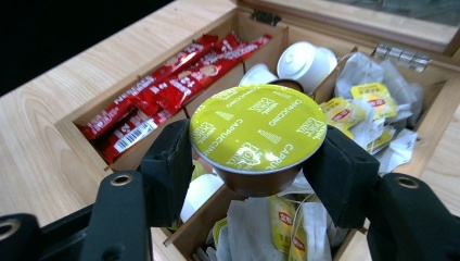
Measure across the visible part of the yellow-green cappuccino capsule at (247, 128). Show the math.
True size ≈ 4.6 cm
Endpoints: (190, 128), (326, 128)
Size in pixels = 326 − 190 = 136 px
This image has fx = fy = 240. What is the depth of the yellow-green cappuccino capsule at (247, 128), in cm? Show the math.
Depth = focal length × true size / size in pixels = 240 × 4.6 / 136 = 8.1 cm
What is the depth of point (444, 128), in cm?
14.3
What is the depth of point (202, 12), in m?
0.434
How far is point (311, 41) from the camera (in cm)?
22.6
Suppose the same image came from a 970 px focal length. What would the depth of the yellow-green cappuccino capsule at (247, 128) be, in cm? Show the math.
Depth = focal length × true size / size in pixels = 970 × 4.6 / 136 = 32.8 cm
